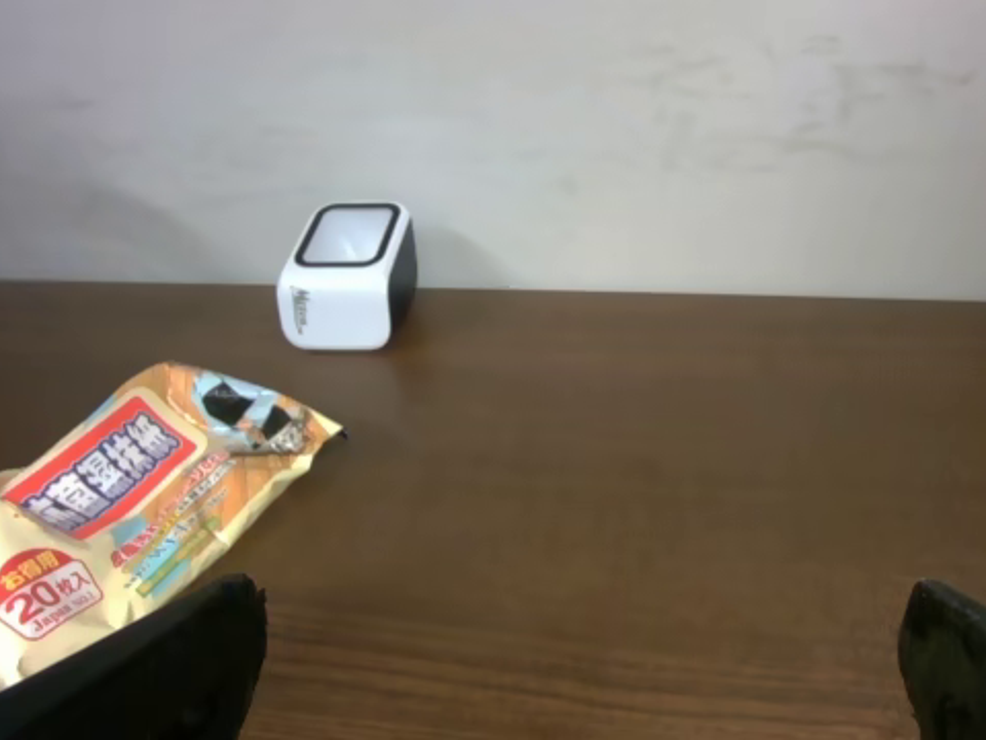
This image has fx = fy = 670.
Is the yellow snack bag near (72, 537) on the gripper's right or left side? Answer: left
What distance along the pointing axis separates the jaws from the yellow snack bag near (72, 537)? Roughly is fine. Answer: 16 cm
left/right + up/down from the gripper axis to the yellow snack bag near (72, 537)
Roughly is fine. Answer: left 23 cm, then down 12 cm
